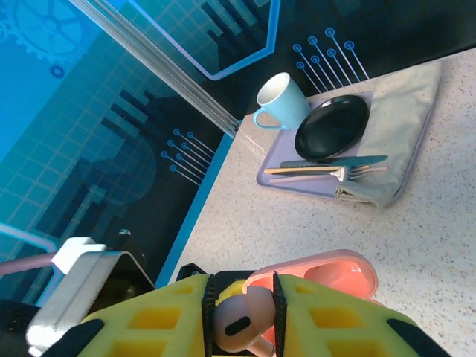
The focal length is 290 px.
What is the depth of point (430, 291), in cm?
32.3
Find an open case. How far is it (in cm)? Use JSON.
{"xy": [327, 276], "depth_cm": 12.3}
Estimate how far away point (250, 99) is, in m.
0.780
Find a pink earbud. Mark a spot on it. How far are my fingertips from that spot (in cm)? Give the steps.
Where the fingertips would meet: at (243, 289), depth ~ 9.3 cm
Pink earbud: at (239, 322), depth ~ 8.2 cm
Ahead = object depth - fingertip depth = 8.2 - 9.3 = -1.1 cm
Right of the fingertips ~ -0.1 cm
Down from the fingertips ~ 0.5 cm
Distance = sqrt(ahead**2 + right**2 + down**2) = sqrt((-1.1)**2 + (-0.1)**2 + 0.5**2) = 1.2 cm
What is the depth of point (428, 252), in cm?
34.5
